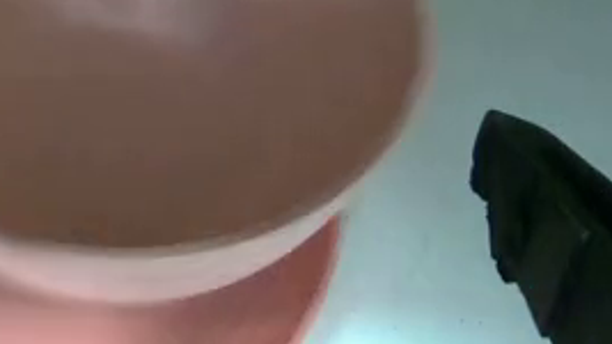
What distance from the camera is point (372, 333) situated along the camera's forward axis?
0.625 feet

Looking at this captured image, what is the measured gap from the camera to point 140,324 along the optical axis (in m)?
0.179

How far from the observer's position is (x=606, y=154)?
0.228 m

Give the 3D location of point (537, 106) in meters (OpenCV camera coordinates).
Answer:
(0.064, -0.019, 0.233)

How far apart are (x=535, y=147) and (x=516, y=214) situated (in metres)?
0.010

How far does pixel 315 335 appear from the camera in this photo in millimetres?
188

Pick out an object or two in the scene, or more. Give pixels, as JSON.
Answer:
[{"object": "bowl", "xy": [134, 60]}]

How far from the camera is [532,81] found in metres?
0.238

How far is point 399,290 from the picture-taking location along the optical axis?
0.647 feet

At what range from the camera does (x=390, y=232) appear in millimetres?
205

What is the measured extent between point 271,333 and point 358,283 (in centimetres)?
2.9

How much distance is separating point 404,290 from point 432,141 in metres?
0.046

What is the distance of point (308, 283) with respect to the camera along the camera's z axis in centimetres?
18.6

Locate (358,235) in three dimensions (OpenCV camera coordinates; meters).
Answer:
(0.013, 0.017, 0.203)
